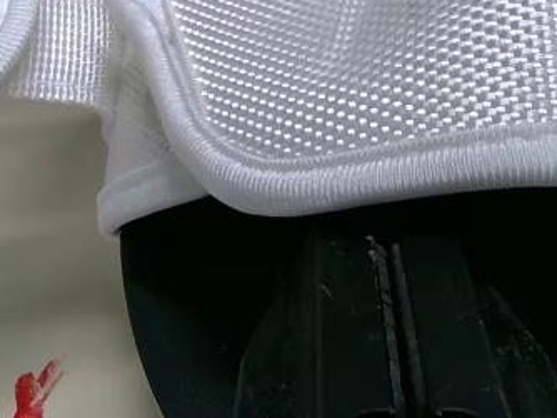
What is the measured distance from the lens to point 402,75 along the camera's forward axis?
8.3cm

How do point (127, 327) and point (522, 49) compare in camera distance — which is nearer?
point (522, 49)

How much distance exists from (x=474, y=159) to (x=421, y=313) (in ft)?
0.067

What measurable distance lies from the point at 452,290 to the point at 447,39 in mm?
34

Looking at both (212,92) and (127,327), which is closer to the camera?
(212,92)

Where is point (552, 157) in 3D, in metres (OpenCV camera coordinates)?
(0.031, -0.006, 0.073)

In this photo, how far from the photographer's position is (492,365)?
6.1 cm

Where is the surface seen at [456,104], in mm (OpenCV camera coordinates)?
(21, -13, 78)

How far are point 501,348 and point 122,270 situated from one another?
82 millimetres

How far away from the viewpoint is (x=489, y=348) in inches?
2.50

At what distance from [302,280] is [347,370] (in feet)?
0.044

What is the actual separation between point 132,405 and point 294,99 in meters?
0.065

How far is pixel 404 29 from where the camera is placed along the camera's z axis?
0.285 ft

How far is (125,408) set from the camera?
0.396 ft

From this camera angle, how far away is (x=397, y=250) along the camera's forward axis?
73 mm

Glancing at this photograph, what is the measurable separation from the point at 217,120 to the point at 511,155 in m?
0.041

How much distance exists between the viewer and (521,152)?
73 millimetres

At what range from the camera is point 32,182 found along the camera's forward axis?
0.536ft

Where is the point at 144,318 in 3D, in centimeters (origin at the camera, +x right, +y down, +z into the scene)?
(-2.5, 2.0, 12.4)

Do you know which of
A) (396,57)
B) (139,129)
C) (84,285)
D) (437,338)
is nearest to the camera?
(437,338)

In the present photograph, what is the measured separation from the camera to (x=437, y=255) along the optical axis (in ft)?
0.234

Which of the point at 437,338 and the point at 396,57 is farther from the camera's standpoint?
the point at 396,57

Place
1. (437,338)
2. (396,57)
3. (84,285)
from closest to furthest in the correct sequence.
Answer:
(437,338)
(396,57)
(84,285)
